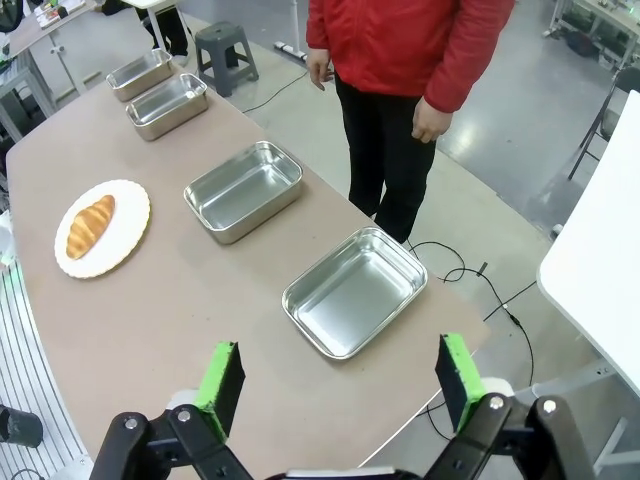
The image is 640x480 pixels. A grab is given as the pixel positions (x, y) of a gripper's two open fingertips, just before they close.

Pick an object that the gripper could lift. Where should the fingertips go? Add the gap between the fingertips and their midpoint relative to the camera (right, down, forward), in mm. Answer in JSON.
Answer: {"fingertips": [[380, 307], [403, 334]], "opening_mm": 52, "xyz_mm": [101, 105, 501]}

